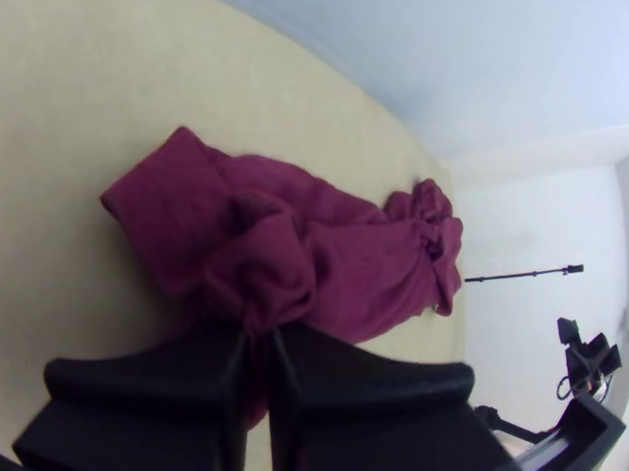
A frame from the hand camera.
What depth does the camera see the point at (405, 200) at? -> 14.6 in
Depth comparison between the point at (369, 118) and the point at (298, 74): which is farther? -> The point at (369, 118)
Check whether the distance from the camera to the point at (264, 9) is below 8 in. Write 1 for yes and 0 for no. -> 0
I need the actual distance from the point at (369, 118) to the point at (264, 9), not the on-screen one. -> 8.0 in
